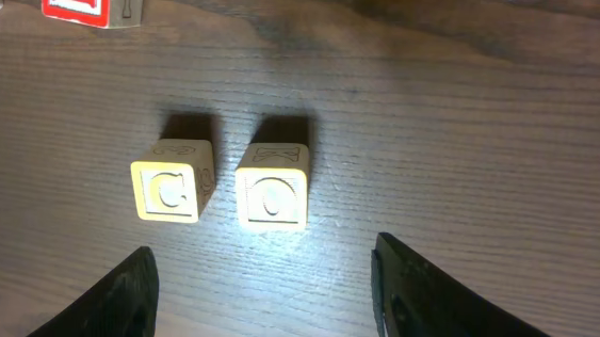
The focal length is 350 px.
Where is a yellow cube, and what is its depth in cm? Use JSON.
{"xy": [172, 172], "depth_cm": 15.2}
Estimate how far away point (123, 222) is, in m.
0.204
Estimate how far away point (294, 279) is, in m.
0.197
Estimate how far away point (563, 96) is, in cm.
14.3
